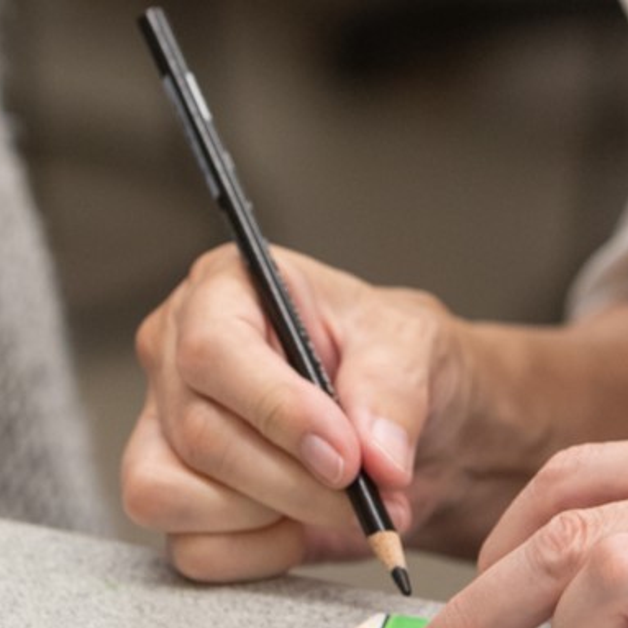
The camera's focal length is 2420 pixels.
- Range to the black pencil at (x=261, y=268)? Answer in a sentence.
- In camera coordinates, the black pencil at (x=261, y=268) has a depth of 64.9 cm.
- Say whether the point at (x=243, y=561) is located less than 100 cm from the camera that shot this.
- yep
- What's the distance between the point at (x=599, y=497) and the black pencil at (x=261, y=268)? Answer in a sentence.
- The direct distance between the point at (x=599, y=497) and the black pencil at (x=261, y=268) works out to 12.6 cm.
